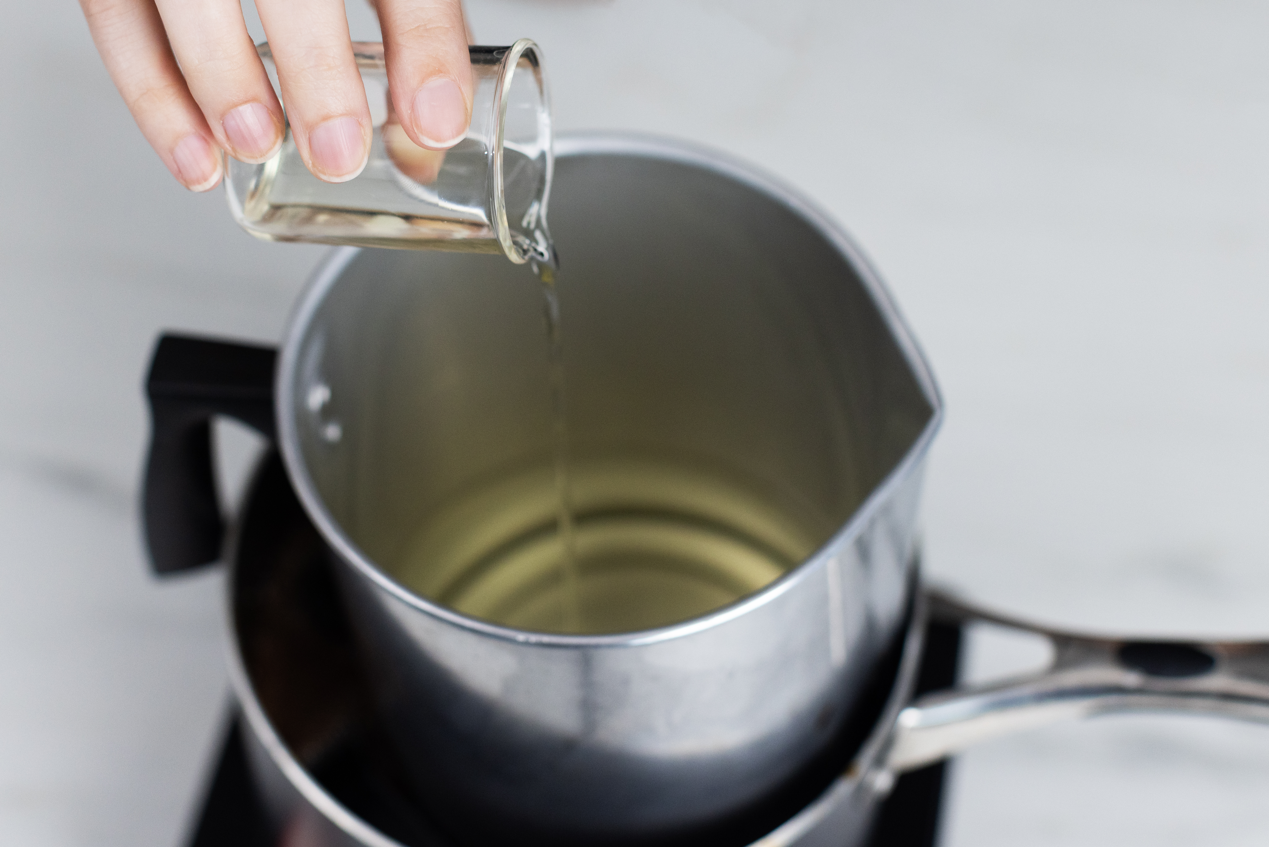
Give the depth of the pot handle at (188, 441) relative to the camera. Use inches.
17.6

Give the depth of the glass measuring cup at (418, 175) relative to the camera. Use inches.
16.3

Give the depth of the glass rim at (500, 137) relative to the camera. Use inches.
15.4

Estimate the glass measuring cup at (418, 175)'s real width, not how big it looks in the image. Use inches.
1.9

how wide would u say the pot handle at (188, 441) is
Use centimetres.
2.8

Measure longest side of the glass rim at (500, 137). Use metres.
0.047

